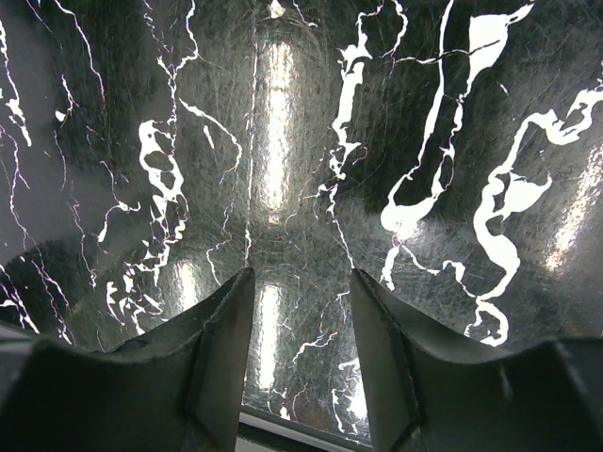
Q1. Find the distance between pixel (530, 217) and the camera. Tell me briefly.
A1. Pixel (530, 217) is at a depth of 15.4 centimeters.

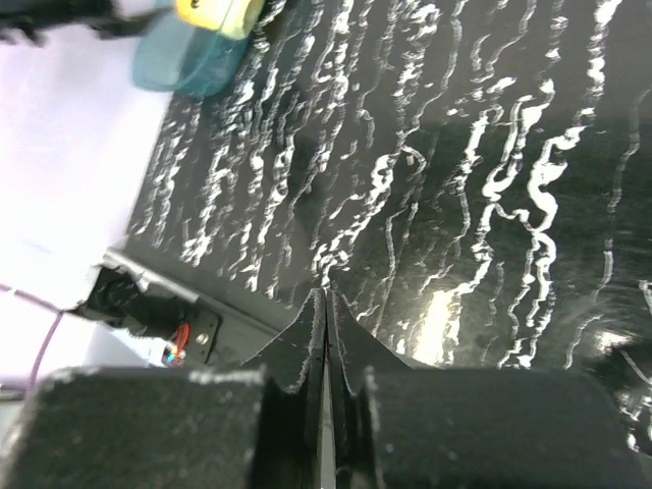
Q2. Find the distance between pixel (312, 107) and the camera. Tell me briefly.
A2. Pixel (312, 107) is at a depth of 54.8 centimeters.

